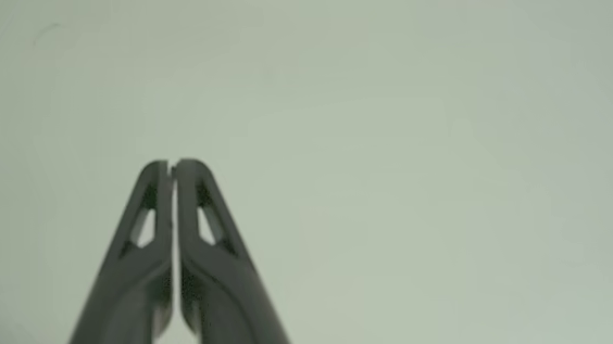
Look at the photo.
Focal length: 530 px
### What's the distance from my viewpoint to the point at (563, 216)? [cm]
Approximately 78.6 cm.

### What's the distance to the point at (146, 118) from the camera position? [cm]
Estimated at 59.2 cm.

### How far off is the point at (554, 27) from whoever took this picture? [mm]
637 mm from the camera.

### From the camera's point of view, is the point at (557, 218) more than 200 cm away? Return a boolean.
False

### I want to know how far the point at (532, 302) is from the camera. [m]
Around 0.868 m.

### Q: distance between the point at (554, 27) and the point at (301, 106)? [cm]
27.7 cm

